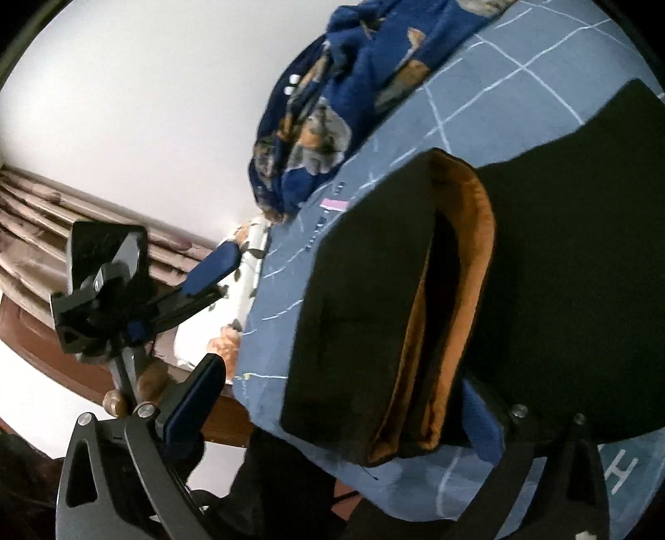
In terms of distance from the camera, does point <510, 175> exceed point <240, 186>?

No

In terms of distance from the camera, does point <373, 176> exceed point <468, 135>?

Yes

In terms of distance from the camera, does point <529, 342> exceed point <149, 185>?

No

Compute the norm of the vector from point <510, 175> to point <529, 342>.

Around 112 millimetres, point to point.

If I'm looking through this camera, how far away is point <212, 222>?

It's roughly 1073 millimetres from the lens.

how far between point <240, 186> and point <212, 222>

Roughly 317 millimetres in a straight line.

